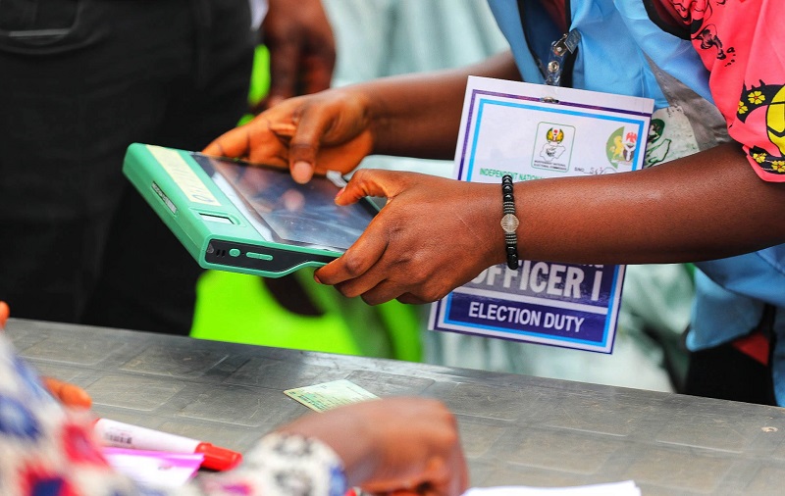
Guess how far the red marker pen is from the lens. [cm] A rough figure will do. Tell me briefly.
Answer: Around 98 cm.
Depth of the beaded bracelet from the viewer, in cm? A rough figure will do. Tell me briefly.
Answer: Roughly 108 cm from the viewpoint.
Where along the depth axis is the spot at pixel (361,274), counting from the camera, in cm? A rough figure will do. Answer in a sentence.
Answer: It's 109 cm away.
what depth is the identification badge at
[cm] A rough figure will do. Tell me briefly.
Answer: 116 cm or so.
